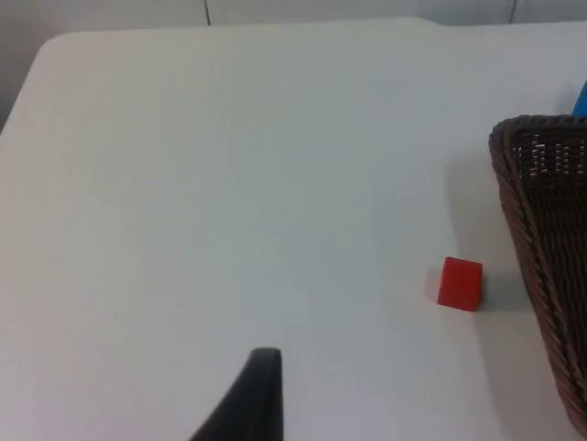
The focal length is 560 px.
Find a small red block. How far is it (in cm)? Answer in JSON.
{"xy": [459, 293], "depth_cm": 43.7}
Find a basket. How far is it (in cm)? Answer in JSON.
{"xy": [538, 152], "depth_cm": 50.5}
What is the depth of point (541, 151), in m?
0.505
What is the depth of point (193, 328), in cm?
45.1
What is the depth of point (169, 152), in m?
0.590
